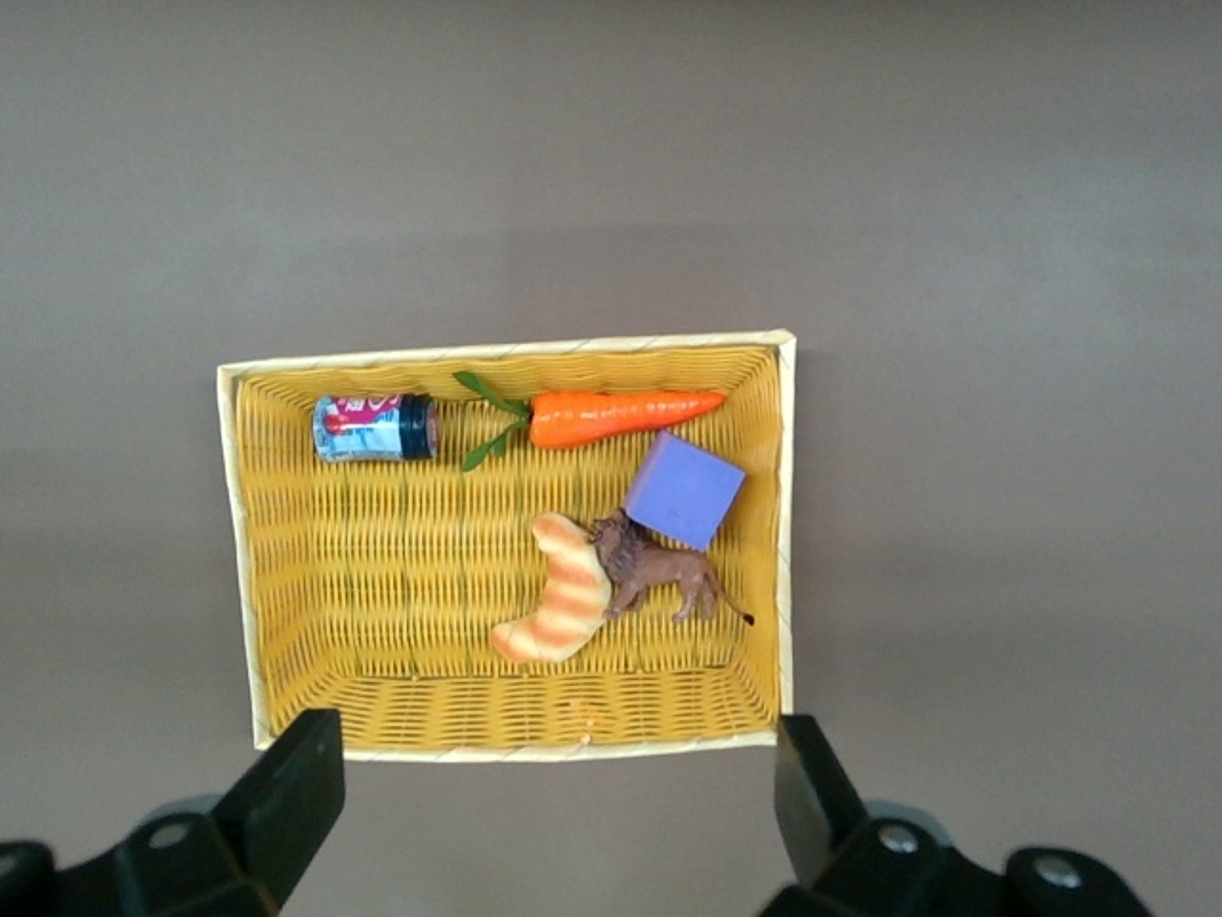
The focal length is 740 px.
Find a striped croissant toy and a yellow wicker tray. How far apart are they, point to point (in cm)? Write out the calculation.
Striped croissant toy: at (575, 600), depth ~ 54.1 cm
Yellow wicker tray: at (379, 568), depth ~ 57.2 cm
Difference across the image ~ 15.5 cm
Depth difference = 57.2 - 54.1 = 3.1 cm
Total distance = sqrt(difference across the image**2 + depth difference**2) = sqrt(15.5**2 + 3.1**2) = 15.8 cm
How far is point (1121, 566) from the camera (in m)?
0.57
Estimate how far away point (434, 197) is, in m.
0.55
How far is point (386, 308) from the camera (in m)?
0.55
